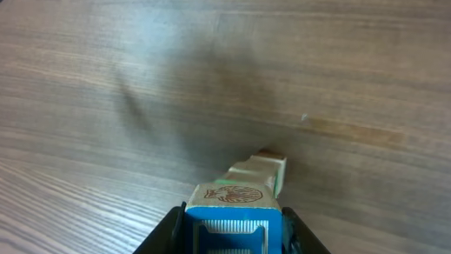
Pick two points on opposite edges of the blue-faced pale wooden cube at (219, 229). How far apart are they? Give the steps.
Real size: about 2.8 cm
Edges: (185, 229), (281, 229)
Size in the image = 281 - 185 = 96 px
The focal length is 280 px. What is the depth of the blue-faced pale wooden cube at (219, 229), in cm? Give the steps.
Distance from the camera = focal length * real size / size in the image = 280 * 2.8 / 96 = 8.2 cm
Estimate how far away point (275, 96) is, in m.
0.281
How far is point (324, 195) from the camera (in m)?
0.268
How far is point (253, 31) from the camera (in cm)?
28.7
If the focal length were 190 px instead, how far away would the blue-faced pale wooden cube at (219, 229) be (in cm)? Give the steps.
Distance from the camera = focal length * real size / size in the image = 190 * 2.8 / 96 = 5.5 cm
